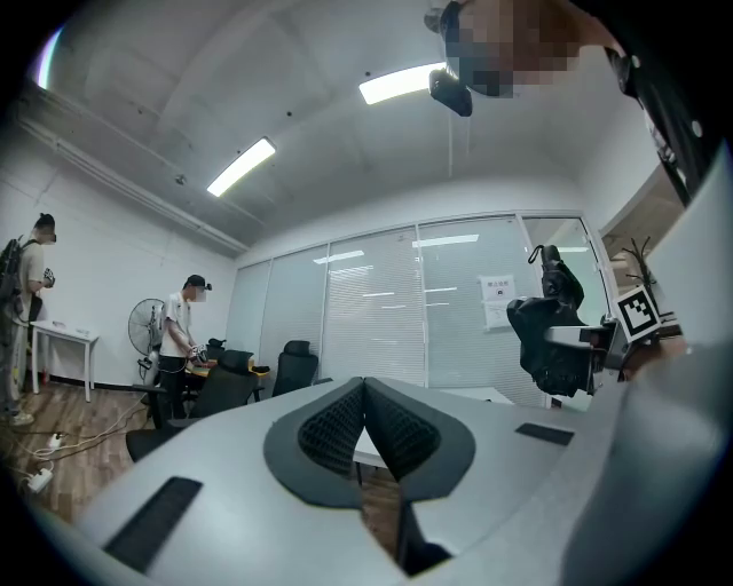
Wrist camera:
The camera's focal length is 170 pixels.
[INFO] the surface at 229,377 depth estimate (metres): 0.96
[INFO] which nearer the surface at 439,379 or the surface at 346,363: surface at 439,379
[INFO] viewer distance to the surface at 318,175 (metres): 2.25
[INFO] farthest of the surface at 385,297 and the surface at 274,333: surface at 274,333
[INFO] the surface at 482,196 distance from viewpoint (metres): 1.46
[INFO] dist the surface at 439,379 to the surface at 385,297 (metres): 0.87
